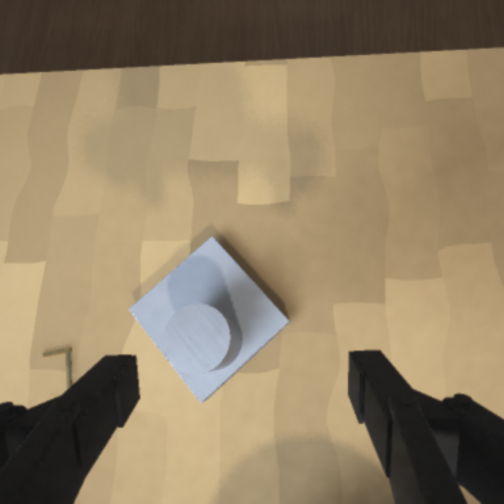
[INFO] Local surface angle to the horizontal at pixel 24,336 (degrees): 0
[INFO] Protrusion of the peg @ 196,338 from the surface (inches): 1.6
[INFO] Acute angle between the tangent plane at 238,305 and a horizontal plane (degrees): 0
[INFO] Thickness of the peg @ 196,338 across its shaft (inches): 1.5
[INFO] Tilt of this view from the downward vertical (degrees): 17
